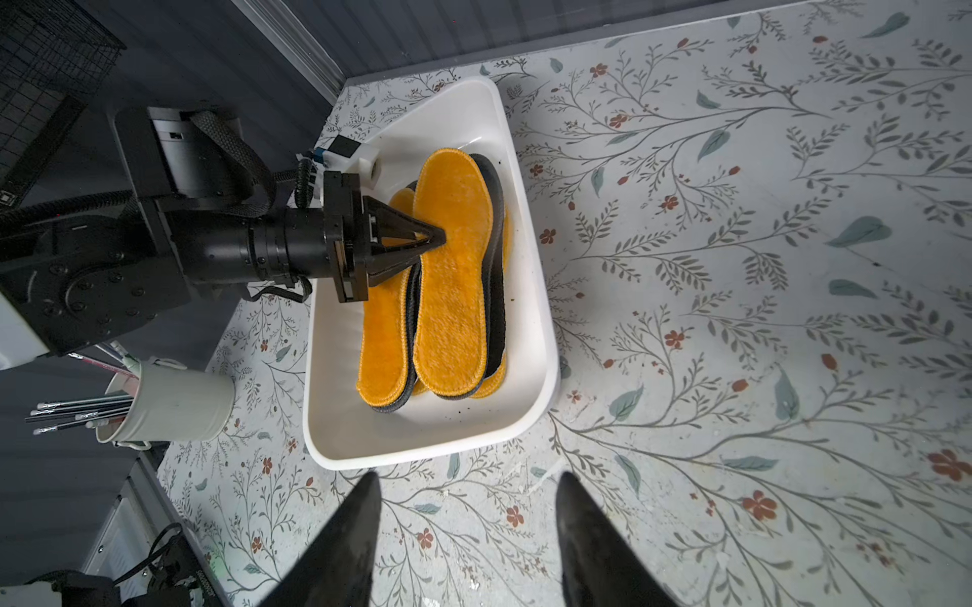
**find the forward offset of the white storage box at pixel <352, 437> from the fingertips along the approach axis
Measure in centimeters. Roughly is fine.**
Around 17 centimeters to go.

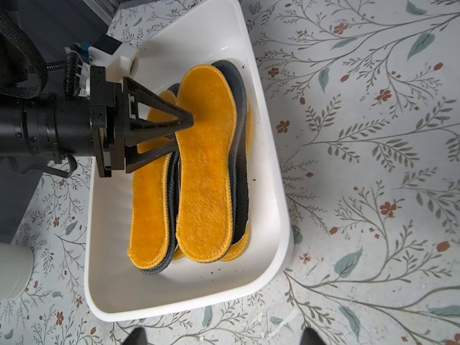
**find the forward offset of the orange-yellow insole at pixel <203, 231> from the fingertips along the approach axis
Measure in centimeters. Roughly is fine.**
Around 17 centimeters to go.

